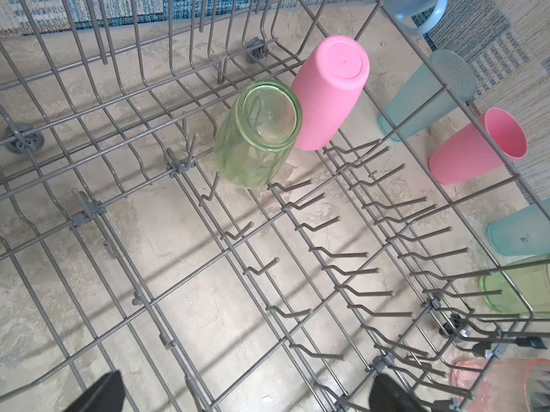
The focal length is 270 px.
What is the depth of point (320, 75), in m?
0.265
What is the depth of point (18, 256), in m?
0.279
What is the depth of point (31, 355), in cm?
25.9
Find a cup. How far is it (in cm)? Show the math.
Position in the image: (330, 80)
Opposite edges: (296, 76), (351, 109)
Size in pixels = √((351 - 296)² + (109 - 76)²) = 64 px
Actual size ≈ 6.7 cm
Distance from the camera = focal length × actual size / size in pixels = 270 × 6.7 / 64 = 28.3 cm
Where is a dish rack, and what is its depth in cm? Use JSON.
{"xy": [403, 331], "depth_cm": 36.8}
